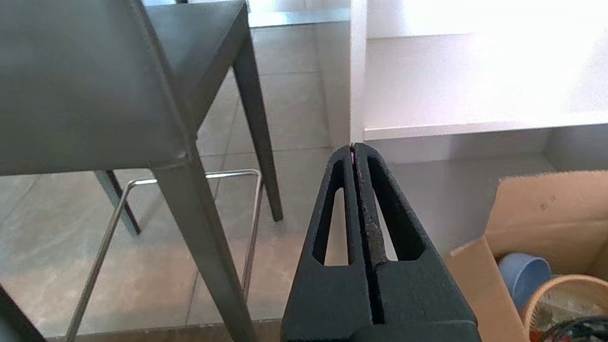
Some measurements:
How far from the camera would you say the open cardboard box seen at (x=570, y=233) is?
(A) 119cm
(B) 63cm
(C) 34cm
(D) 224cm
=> B
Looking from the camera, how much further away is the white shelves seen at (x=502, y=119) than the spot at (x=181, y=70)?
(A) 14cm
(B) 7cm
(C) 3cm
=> B
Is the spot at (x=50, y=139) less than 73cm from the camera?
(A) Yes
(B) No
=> A
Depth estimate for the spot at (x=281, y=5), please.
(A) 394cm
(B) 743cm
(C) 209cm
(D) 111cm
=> C
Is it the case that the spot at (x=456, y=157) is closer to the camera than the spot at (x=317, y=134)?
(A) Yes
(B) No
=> A
